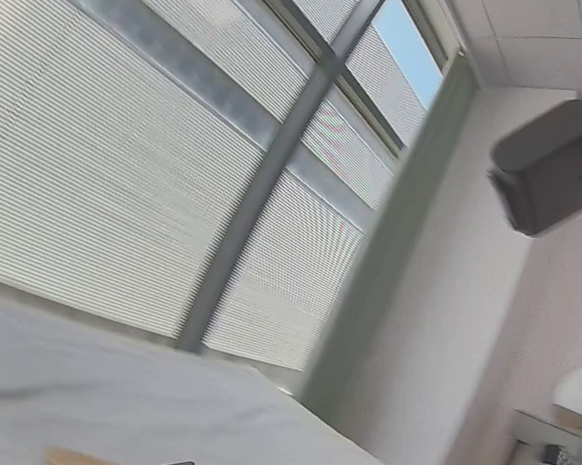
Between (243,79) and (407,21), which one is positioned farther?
(407,21)

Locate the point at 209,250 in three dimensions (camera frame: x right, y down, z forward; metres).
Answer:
(-0.397, 0.082, 1.863)

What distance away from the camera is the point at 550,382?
6.801 feet

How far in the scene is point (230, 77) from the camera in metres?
1.714

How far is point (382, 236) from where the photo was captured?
7.540 ft

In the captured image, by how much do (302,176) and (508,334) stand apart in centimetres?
156.0

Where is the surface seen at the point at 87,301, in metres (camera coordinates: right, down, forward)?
(-0.849, 0.264, 1.508)

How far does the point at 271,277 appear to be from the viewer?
1.997m

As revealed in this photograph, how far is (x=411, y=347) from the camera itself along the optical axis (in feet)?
7.233

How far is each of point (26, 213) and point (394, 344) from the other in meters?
2.054

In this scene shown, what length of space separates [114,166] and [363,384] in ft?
6.129

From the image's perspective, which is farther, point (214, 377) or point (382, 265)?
point (382, 265)

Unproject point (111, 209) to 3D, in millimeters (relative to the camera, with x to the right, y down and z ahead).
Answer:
(-724, -102, 1510)

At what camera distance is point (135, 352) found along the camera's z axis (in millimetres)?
1343

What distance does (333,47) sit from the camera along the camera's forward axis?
1954 mm

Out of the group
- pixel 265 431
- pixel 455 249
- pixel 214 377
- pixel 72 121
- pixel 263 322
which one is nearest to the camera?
pixel 265 431

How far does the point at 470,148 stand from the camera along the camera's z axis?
2.552m

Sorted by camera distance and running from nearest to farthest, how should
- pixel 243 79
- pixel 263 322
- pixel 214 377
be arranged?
1. pixel 214 377
2. pixel 243 79
3. pixel 263 322

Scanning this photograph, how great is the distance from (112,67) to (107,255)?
0.733 meters

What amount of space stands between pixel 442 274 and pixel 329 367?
0.931 meters

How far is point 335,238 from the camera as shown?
2230 mm

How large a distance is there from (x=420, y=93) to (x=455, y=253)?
115.4 cm

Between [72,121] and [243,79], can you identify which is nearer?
[72,121]
